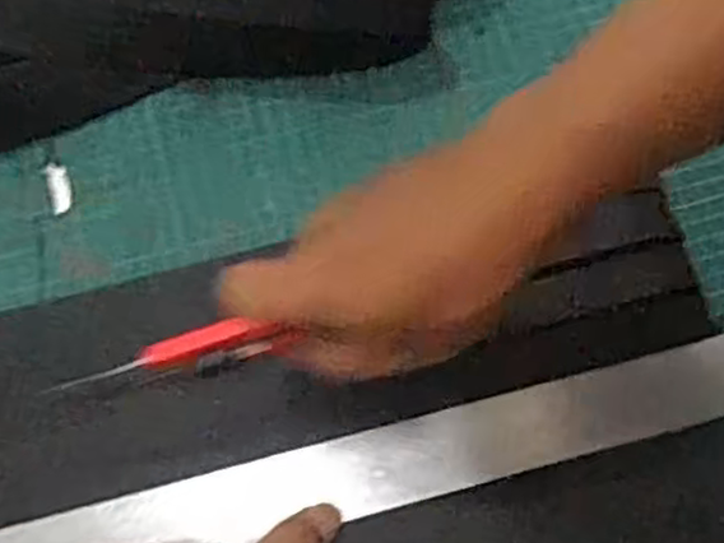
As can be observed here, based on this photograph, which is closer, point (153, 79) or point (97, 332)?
point (97, 332)

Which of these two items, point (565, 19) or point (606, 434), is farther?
point (565, 19)

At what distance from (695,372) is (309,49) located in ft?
0.869

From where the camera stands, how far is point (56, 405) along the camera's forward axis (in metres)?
0.416

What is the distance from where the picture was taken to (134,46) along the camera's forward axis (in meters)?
0.481

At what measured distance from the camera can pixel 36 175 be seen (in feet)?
1.569

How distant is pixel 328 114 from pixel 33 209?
16.4 centimetres

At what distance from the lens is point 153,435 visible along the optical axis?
415mm

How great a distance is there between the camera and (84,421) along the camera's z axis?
415 millimetres

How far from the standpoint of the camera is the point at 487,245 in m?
0.307

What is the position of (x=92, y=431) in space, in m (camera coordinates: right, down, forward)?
(-0.125, 0.075, 0.414)

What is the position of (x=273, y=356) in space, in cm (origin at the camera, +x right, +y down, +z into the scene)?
(-3.6, 3.6, 37.0)

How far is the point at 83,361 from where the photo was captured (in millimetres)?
423

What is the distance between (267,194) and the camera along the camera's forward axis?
467 mm

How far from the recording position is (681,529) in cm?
41.4

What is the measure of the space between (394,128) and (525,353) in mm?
146

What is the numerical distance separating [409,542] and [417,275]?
0.154 m

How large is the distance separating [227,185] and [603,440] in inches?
9.07

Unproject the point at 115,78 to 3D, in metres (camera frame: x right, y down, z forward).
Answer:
(-0.133, -0.104, 0.484)

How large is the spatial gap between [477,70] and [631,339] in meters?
0.173

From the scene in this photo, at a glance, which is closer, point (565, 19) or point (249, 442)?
point (249, 442)
